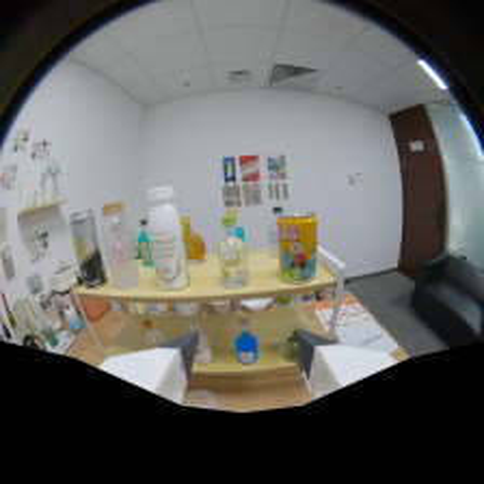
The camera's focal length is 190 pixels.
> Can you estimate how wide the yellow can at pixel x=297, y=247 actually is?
~5.0cm.
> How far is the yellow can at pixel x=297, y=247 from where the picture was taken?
~23.7cm.
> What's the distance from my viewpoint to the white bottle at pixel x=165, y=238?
~24.2cm.
